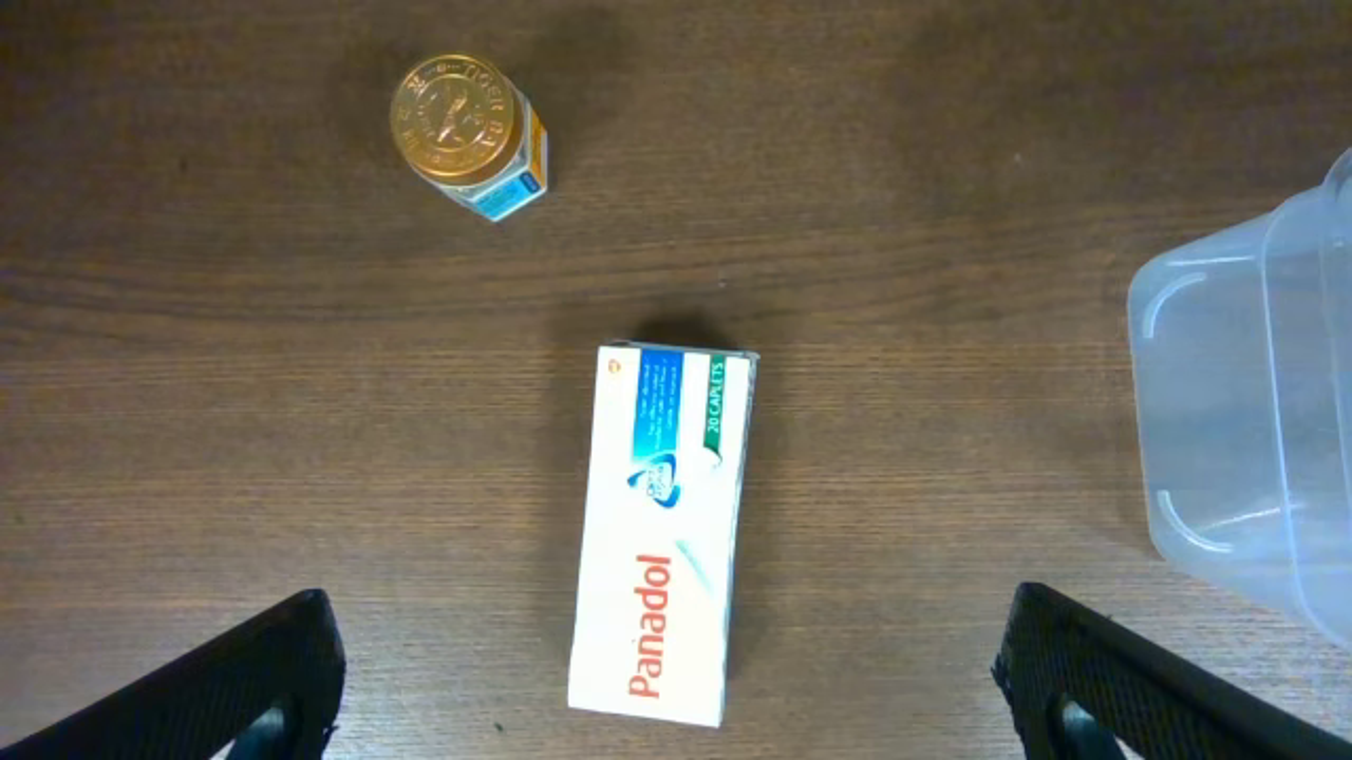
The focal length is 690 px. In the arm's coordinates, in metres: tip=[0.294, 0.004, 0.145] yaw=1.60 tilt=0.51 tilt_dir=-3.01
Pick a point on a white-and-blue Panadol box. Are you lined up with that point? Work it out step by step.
White-and-blue Panadol box: at (664, 535)
Going straight down, the gripper lands at: (696, 508)
Error right in the image ≈ -0.010 m
Error up in the image ≈ -0.009 m
Image right, in the arm's axes = (cos(yaw), sin(yaw)) = (cos(1.60), sin(1.60)) = (-0.029, 1.000)
Image up, in the arm's axes = (-sin(yaw), cos(yaw)) = (-1.000, -0.029)
Move = error right * image right + error up * image up = -0.010 * (-0.029, 1.000) + (-0.009) * (-1.000, -0.029) = (0.009, -0.010) m
New position = tip + move = (0.294, 0.004) + (0.009, -0.010) = (0.303, -0.006) m
Distance to move = sqrt(0.009^2 + (-0.010)^2) = 0.013 m
Lined up (within 0.02 m)? 0.013 < 0.02, so yes
